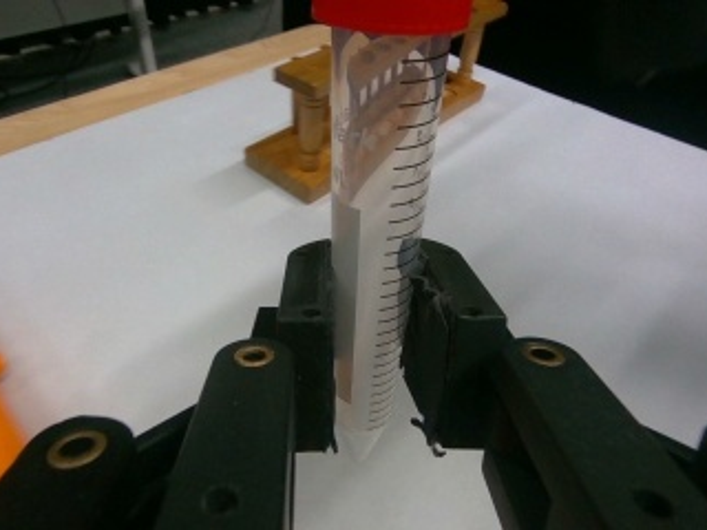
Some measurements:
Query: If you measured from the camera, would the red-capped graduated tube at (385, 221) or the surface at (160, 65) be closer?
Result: The red-capped graduated tube at (385, 221).
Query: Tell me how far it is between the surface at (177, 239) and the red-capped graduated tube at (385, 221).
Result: 0.244 metres.
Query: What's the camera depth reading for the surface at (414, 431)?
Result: 0.222 metres.
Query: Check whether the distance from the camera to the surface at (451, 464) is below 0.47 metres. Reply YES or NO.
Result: YES.
